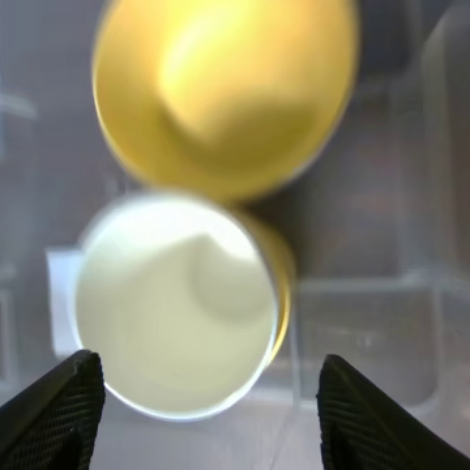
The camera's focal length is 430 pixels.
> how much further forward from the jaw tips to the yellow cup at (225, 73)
6.9 in
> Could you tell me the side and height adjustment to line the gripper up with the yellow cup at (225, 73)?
right by 0.4 in, up by 2.1 in
